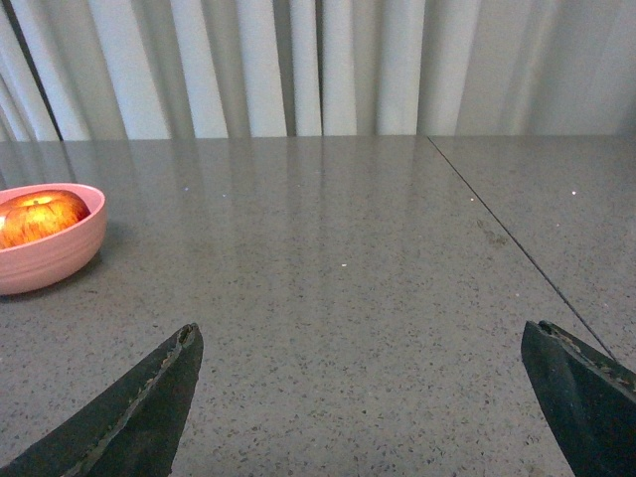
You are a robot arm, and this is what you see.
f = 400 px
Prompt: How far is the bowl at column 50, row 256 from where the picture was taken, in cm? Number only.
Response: 28.4

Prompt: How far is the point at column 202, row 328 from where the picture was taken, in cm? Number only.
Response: 28.1

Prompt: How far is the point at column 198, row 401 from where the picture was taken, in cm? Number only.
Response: 22.7

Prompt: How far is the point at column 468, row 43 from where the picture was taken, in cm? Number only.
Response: 62.9

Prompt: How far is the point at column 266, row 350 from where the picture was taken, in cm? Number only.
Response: 26.2

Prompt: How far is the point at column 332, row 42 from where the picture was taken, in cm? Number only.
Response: 61.0

